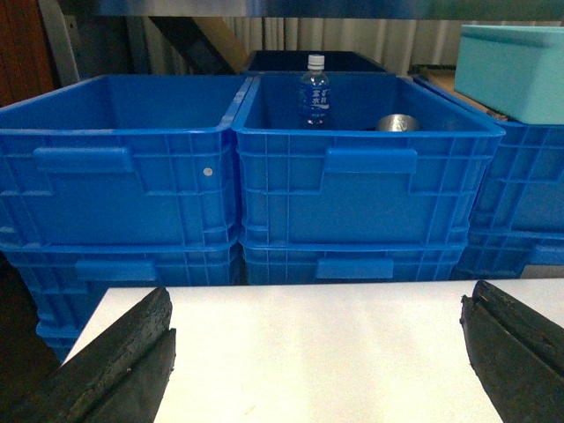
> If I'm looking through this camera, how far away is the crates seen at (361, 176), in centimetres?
It's about 42.8 centimetres away.
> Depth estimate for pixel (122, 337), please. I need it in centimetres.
Around 8.0 centimetres.
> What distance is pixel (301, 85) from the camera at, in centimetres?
Estimated at 69.3 centimetres.
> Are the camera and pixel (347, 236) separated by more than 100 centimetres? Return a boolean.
false
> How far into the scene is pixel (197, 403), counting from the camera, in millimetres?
It's roughly 345 millimetres from the lens.
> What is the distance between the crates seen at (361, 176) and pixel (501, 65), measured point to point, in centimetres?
Just about 25.4 centimetres.
